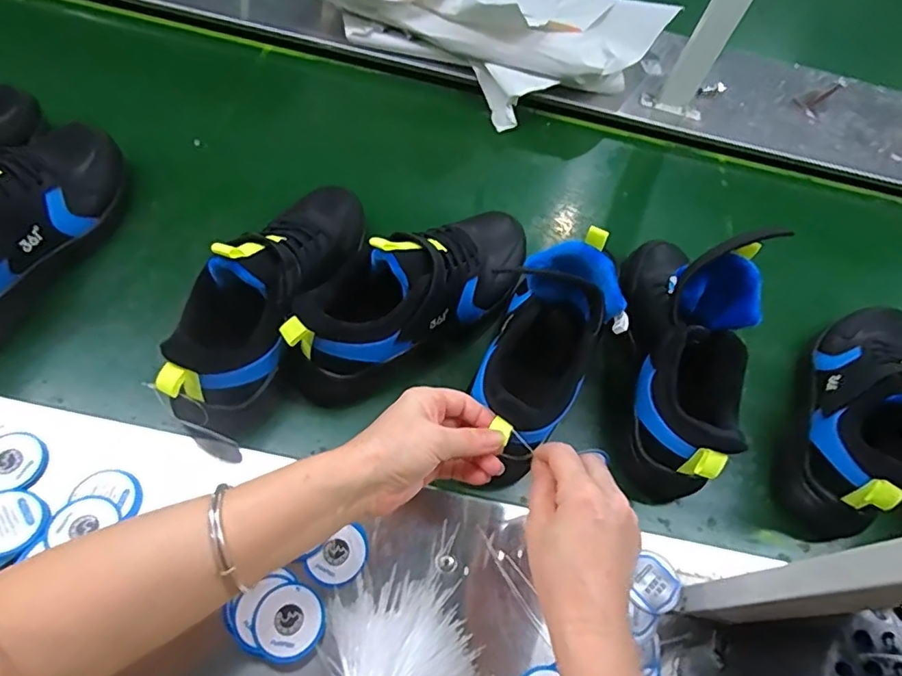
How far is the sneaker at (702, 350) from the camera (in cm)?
51.8
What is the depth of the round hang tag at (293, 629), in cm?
38.5
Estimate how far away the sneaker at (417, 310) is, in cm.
51.0
